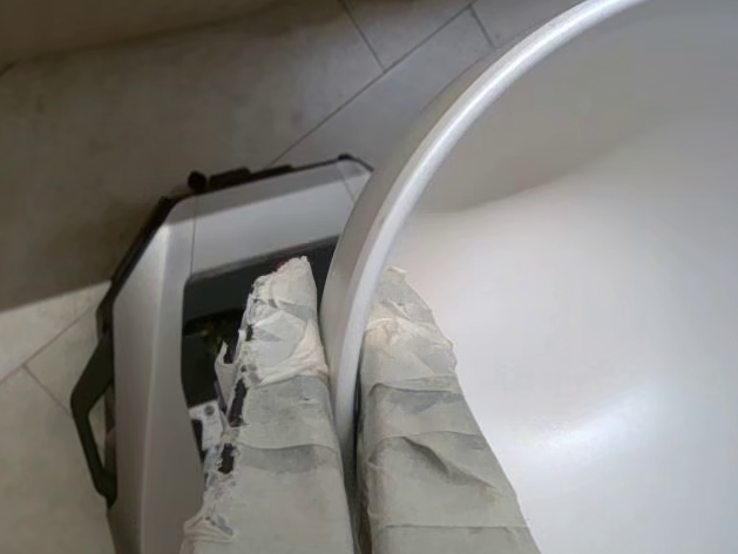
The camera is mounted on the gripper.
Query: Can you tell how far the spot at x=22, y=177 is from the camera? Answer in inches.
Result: 40
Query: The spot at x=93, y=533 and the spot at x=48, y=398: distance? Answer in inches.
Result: 9
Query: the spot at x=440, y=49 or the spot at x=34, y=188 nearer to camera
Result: spot at x=34, y=188
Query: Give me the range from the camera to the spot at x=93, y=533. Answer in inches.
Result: 44
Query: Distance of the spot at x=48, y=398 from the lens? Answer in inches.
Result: 42
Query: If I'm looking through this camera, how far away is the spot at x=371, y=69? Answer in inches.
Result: 48
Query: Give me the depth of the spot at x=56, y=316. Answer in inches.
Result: 42
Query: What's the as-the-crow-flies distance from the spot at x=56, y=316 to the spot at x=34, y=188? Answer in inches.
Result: 7
